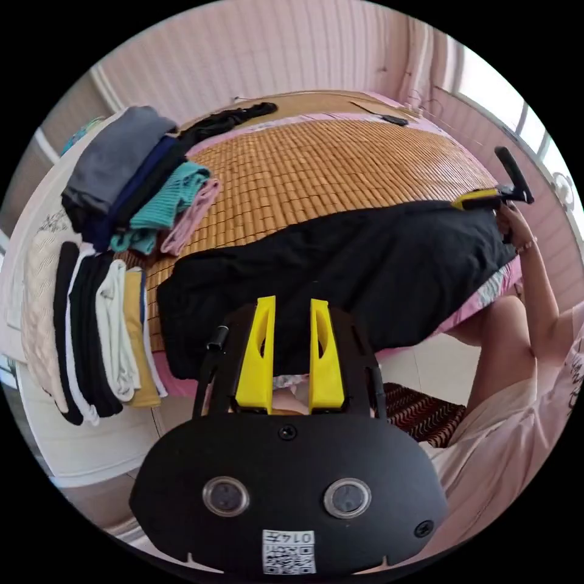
A string stretched from the black pants at [340, 267] to the spot at [417, 336] would measure 19.4 cm.
The segment joining the spot at [259, 295] and the spot at [249, 174] has a length of 39.2 cm.
The spot at [150, 361] and the spot at [327, 227] are 48.5 cm apart.
